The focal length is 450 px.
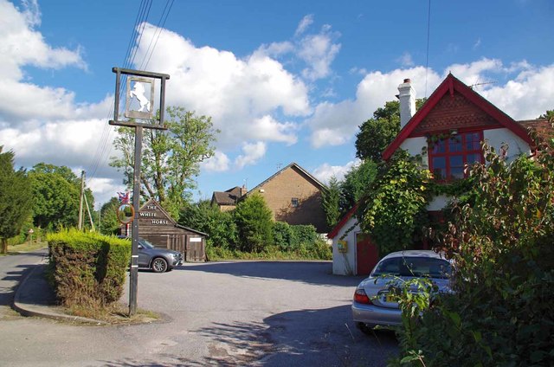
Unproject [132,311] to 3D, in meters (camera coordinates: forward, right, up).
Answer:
(9.05, -2.90, -2.57)

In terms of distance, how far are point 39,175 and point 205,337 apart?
75.5m

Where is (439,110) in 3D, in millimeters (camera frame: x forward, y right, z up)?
(16625, 6003, 2705)

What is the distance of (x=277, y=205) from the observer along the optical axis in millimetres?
49625

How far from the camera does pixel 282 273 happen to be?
66.5ft

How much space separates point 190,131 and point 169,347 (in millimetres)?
44553

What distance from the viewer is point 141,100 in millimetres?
9867

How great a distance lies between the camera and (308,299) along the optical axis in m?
12.3

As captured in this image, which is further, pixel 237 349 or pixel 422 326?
pixel 237 349

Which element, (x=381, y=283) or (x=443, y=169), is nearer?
(x=381, y=283)

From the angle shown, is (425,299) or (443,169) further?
(443,169)

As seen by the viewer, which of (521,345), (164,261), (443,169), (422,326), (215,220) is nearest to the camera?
(521,345)

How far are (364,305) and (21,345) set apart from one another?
17.5ft

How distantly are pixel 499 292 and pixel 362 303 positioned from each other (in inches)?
170

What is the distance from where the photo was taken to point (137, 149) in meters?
9.56

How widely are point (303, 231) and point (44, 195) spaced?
5260cm

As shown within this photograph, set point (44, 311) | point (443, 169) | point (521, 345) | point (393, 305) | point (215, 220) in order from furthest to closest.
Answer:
point (215, 220) > point (443, 169) > point (44, 311) > point (393, 305) > point (521, 345)

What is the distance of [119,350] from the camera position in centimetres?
669

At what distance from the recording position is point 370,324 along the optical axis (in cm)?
700

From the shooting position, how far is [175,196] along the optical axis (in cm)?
4750

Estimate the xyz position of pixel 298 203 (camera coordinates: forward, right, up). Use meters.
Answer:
(49.69, 2.34, -2.25)

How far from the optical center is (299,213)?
49.4 m

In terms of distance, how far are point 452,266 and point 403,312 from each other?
538 millimetres
